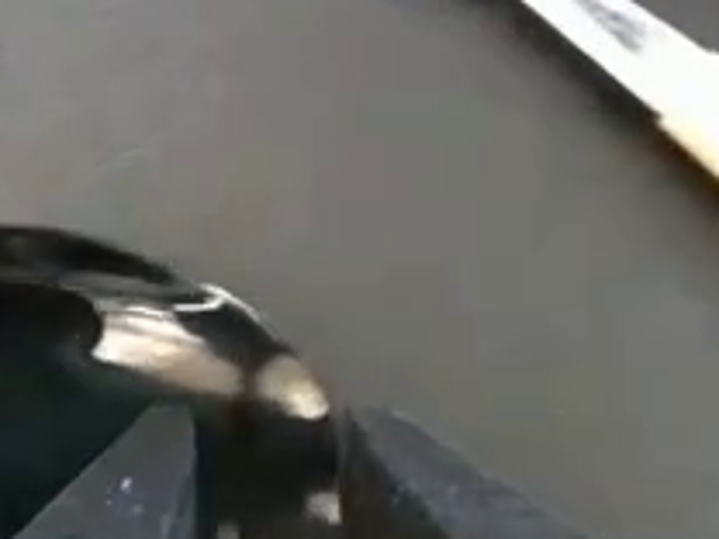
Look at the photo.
What is the depth value of point column 288, row 129 in inches? A rough figure will do. Write numbers in words. Five inches.
Tell me the distance between the camera and point column 122, row 95. In inches, please. A rough figure will do. Write numbers in words. Five inches.
More than 3 inches between the camera and point column 15, row 526? Yes.
Work out how far point column 133, row 43 is from the camera's viewpoint. In inches, please. A rough figure will do. Write numbers in words. Five inches.
Checking: how far is point column 337, row 371 from my camera right now in inches? A rough figure will do. Write numbers in words. Five inches.
How far does point column 191, row 167 lie from the point of view of this shot in inches? A rough figure will do. Write numbers in words. Five inches.
